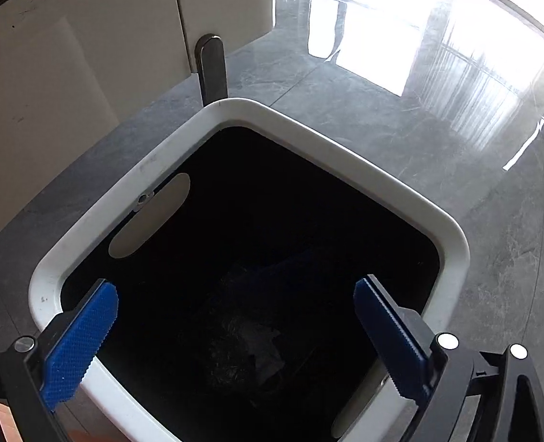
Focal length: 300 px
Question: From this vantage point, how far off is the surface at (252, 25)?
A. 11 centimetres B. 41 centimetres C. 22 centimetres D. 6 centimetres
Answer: B.

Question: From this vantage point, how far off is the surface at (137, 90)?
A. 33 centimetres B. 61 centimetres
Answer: A.

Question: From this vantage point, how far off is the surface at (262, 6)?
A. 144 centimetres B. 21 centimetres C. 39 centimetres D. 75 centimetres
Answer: C.

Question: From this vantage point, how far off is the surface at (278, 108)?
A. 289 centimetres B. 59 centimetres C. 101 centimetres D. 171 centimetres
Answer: B.

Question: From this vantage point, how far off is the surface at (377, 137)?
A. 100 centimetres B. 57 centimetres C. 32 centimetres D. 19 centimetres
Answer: B.

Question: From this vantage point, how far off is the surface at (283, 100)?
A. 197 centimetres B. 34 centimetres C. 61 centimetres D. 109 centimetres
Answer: C.

